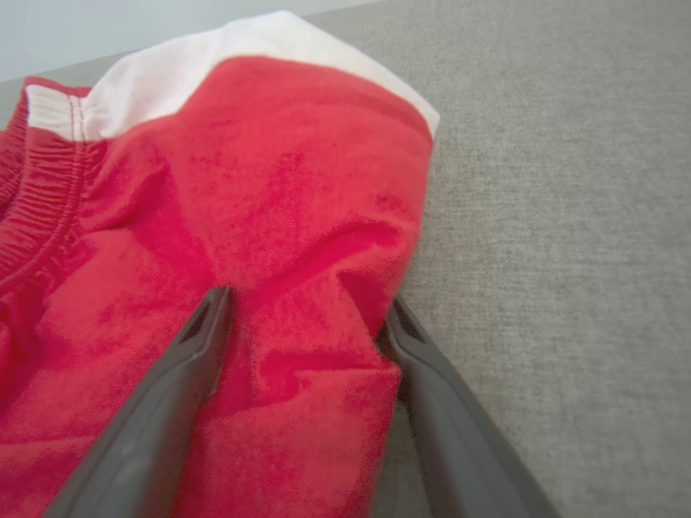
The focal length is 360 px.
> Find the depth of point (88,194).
14 cm.
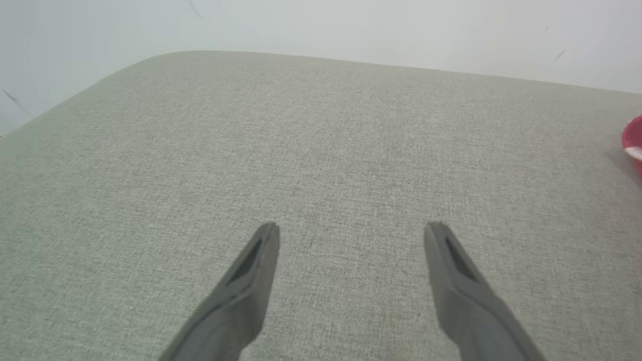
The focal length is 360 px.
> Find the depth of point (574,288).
19 cm.
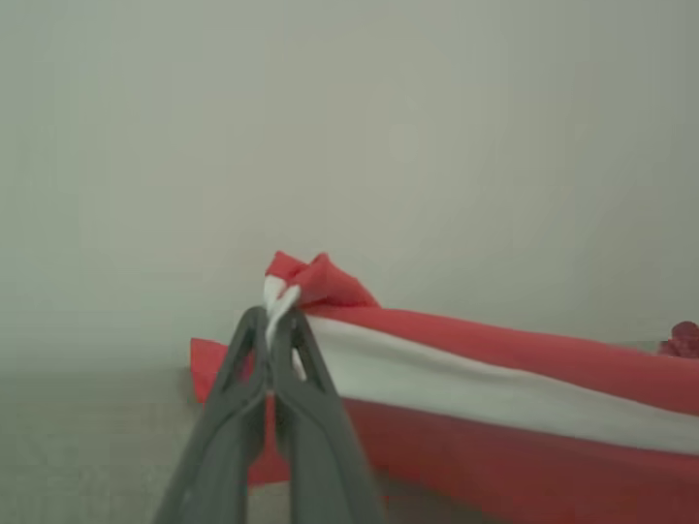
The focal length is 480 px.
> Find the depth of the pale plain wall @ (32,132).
37 cm.
